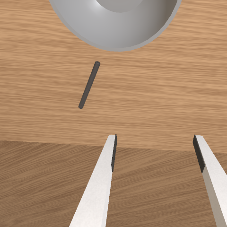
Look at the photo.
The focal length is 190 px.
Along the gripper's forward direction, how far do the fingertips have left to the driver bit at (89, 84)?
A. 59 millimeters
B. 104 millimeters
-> B
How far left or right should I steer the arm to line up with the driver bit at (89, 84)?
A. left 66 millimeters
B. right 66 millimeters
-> A
